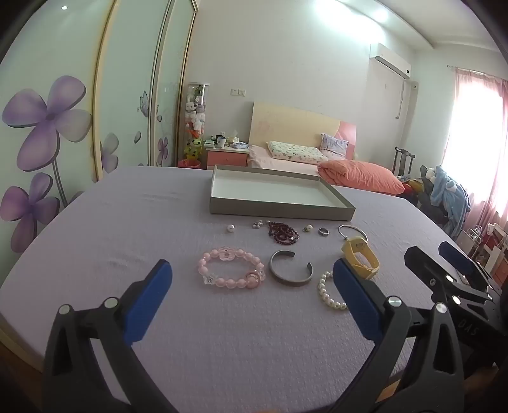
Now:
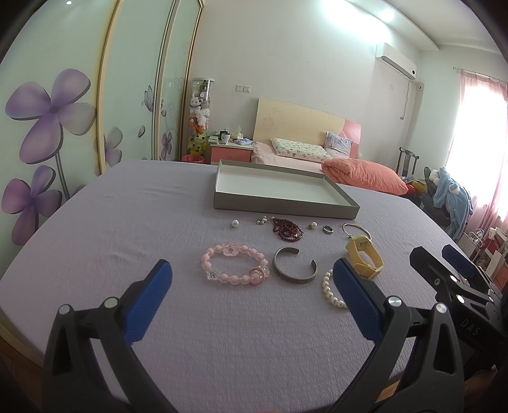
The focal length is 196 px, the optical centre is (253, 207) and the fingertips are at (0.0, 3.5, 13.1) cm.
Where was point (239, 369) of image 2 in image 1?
[237, 371]
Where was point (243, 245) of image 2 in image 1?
[239, 249]
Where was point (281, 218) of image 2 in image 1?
[276, 222]
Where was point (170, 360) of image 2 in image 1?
[169, 363]
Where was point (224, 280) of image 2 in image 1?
[221, 284]
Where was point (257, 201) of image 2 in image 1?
[253, 205]
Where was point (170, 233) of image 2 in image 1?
[167, 239]
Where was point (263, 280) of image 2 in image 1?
[259, 283]
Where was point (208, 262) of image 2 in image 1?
[205, 266]
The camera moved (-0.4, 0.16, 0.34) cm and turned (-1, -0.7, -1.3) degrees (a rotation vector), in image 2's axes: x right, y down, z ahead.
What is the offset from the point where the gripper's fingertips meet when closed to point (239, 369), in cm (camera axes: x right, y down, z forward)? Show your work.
Same point in image 1: (237, 371)
Lens distortion: too large to triangulate
Depth ~ 13.4 cm
Right of the camera ~ -1.3 cm
Down from the camera ~ 15.0 cm
Offset = (right, down, depth) - fingertips = (-1.3, 15.0, 13.4) - (0.0, 3.5, 13.1) = (-1.3, 11.5, 0.3) cm
Would closing now pinch that exact spot? no
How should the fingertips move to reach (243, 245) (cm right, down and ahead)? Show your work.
Same point in image 1: (239, 249)
Lens distortion: small
With the camera's turn undone = (239, 249) rotated by (1, 0.7, 1.3) degrees = (241, 245)
Shift in x = 241 - 243 = -2 px, too small to triangulate
Depth ~ 27.7 cm
Right of the camera = (x - centre x) * depth / focal length = (243 - 253) * 27.7 / 196 = -1.4 cm
Down from the camera = (y - centre y) * depth / focal length = (245 - 207) * 27.7 / 196 = 5.4 cm
Offset = (right, down, depth) - fingertips = (-1.4, 5.4, 27.7) - (0.0, 3.5, 13.1) = (-1.4, 1.9, 14.6) cm
Would closing now pinch that exact spot? no
